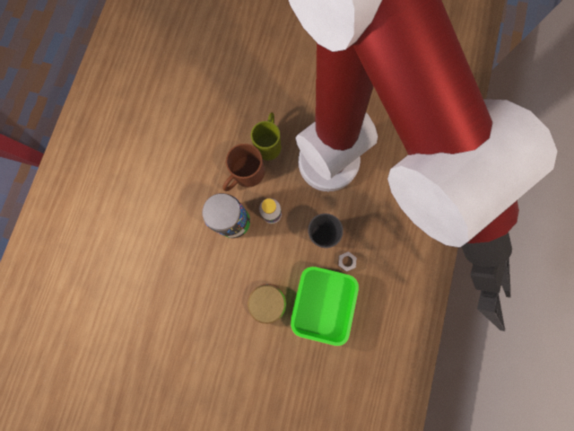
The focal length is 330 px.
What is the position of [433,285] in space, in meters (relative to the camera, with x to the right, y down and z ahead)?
(0.338, 0.160, 0.751)

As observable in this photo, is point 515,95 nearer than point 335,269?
No

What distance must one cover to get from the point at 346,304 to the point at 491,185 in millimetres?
500

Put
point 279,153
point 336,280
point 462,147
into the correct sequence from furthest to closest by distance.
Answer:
point 279,153
point 336,280
point 462,147

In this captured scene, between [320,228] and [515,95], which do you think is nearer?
[320,228]

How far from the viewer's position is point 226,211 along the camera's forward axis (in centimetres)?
63.6

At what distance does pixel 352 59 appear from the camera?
372 millimetres

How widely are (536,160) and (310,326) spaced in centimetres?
55.4

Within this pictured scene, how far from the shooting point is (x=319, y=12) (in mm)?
307

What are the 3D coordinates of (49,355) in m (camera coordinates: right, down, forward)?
(-0.538, 0.316, 0.739)

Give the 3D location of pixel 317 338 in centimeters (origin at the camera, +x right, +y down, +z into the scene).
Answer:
(6.5, 26.1, 69.0)

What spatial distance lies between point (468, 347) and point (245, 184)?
28.57 inches

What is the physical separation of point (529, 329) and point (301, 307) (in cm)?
47.5

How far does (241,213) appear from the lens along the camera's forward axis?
2.143 ft

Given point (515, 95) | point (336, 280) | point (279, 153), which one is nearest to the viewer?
point (336, 280)

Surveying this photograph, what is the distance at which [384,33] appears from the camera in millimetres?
289

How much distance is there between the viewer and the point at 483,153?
30.7 centimetres

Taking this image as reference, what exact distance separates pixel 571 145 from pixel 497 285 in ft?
1.620

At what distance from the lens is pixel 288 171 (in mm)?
799

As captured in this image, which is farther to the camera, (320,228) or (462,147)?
(320,228)

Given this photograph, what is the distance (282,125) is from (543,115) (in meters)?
0.651

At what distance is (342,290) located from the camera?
0.749m

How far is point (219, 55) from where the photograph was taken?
33.54 inches
